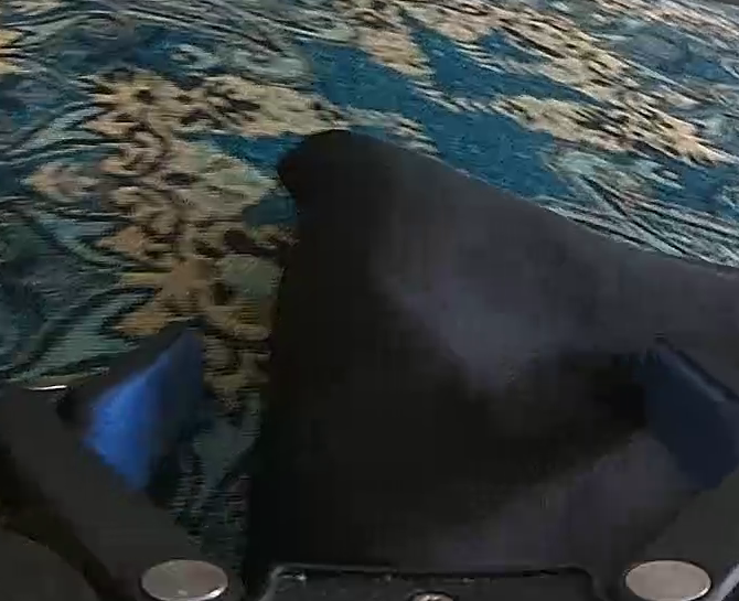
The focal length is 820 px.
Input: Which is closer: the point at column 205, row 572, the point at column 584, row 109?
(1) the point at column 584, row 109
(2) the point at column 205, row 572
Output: (2)
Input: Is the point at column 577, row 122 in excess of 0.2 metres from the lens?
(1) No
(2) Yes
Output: (2)
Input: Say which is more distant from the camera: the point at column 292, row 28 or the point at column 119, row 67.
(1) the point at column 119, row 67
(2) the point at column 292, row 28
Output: (2)
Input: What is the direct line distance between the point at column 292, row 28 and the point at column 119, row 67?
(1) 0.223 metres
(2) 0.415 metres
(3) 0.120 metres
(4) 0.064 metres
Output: (4)
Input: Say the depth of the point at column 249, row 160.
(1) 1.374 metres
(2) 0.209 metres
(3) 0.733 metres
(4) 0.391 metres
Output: (2)
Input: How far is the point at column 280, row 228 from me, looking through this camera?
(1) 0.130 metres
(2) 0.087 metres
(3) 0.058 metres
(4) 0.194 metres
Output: (4)
